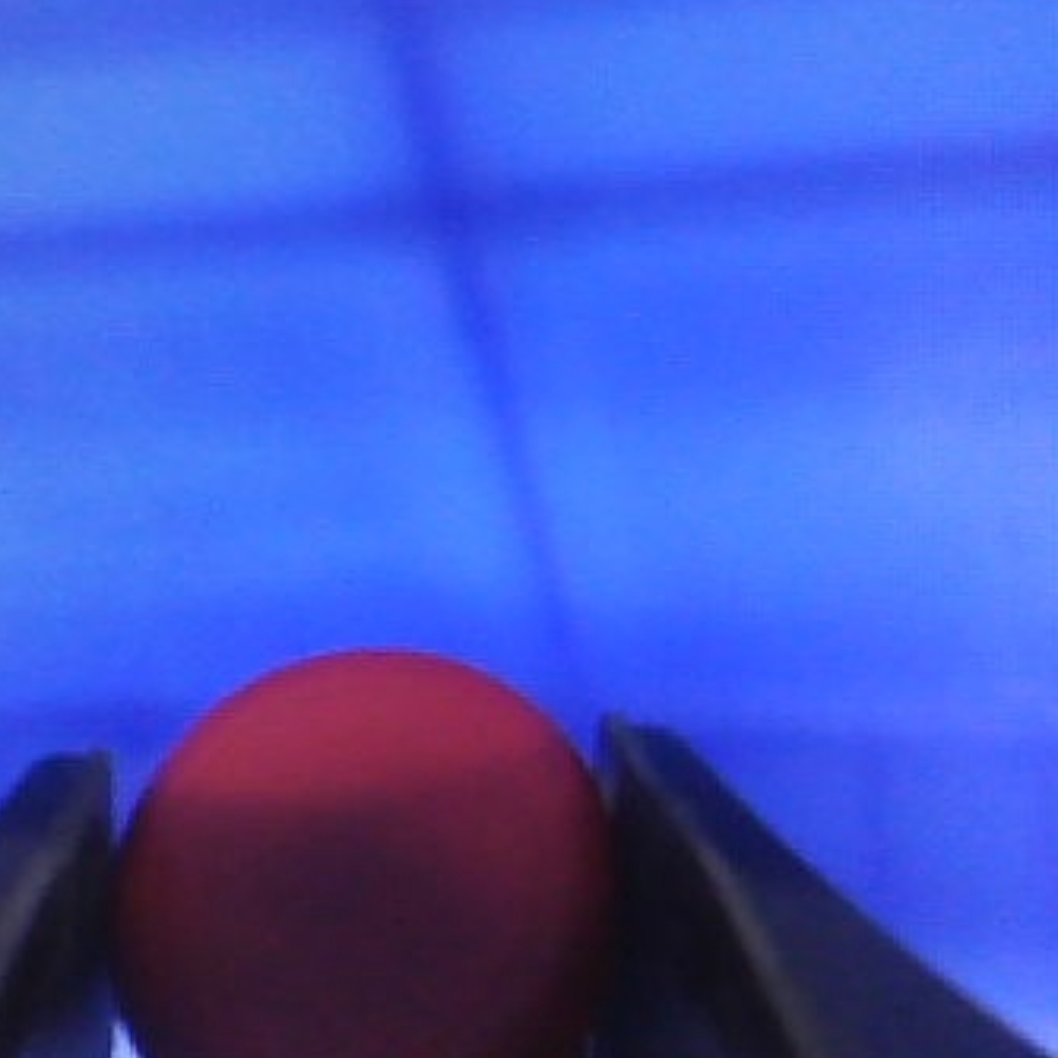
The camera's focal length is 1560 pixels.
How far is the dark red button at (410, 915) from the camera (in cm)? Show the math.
Real size ≈ 3.2 cm
Edges: (115, 915), (606, 915)
Apparent size = 606 - 115 = 491 px
Depth = focal length × real size / apparent size = 1560 × 3.2 / 491 = 10.2 cm
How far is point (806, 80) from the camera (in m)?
0.11
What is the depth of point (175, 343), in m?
0.14
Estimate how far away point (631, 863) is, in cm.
10.2
